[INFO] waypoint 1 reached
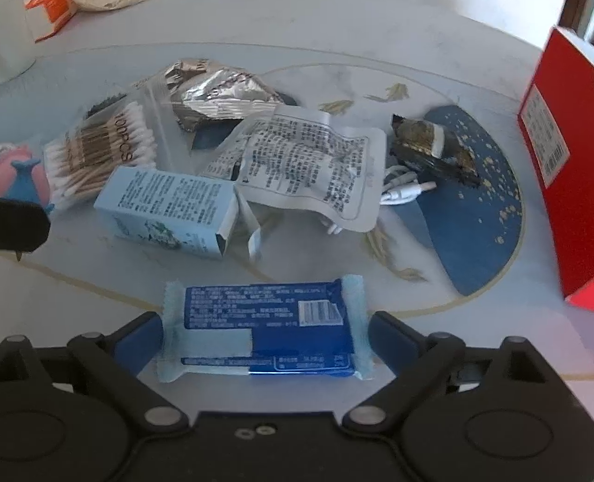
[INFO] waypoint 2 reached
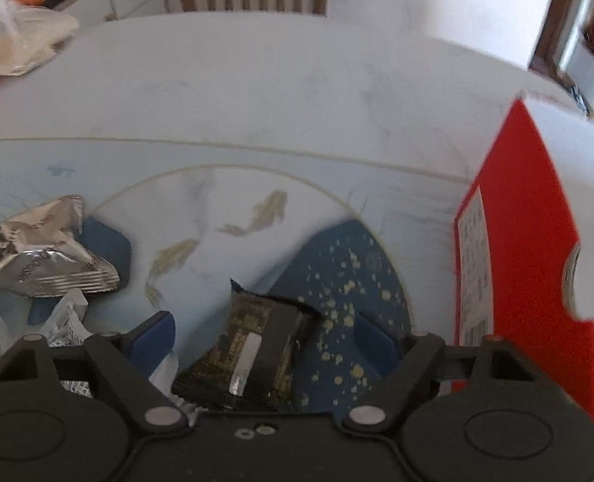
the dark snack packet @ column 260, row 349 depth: 13.4 cm
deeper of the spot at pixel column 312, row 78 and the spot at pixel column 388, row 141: the spot at pixel column 312, row 78
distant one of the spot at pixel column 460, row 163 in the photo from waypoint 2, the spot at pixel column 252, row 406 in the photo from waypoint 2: the spot at pixel column 460, row 163 in the photo from waypoint 2
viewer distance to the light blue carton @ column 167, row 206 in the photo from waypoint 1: 14.6 cm
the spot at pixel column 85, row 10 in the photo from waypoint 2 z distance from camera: 54.4 cm
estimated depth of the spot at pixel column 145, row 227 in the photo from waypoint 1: 14.9 cm
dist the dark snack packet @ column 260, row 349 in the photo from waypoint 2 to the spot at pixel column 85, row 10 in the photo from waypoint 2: 83.1 cm
